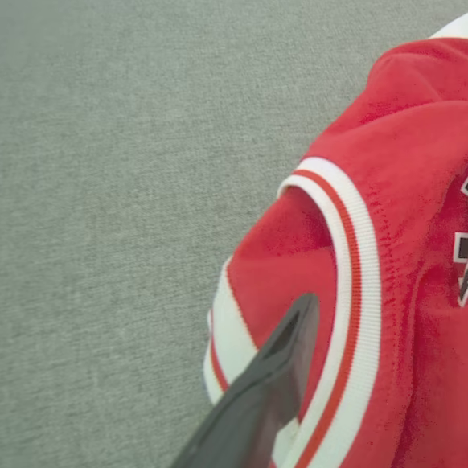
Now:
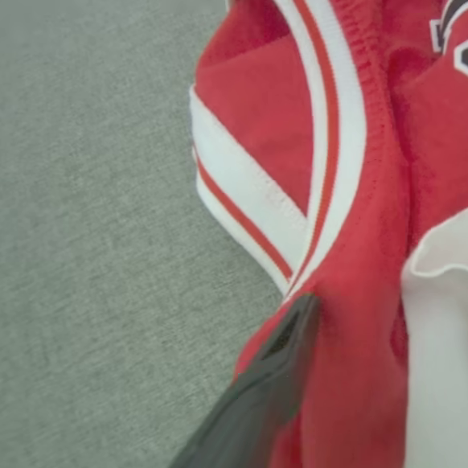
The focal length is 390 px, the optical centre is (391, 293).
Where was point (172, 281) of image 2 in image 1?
[155, 438]
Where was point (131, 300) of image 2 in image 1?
[107, 449]
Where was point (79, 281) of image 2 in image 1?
[54, 415]
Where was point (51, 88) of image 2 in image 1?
[63, 172]
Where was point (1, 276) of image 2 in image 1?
out of view
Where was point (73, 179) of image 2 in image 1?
[69, 292]
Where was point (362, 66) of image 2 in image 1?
[390, 289]
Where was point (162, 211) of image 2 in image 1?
[159, 356]
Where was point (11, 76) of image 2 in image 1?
[21, 139]
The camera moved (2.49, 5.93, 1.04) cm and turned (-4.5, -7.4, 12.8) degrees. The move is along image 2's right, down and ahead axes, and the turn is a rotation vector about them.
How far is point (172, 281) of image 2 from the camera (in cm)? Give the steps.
Same point in image 1: (155, 438)
Lens distortion: too large to triangulate
Depth by eye ≈ 13.6 cm
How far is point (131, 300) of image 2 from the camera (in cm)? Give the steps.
Same point in image 1: (107, 449)
Lens distortion: too large to triangulate
Depth by eye ≈ 13.5 cm
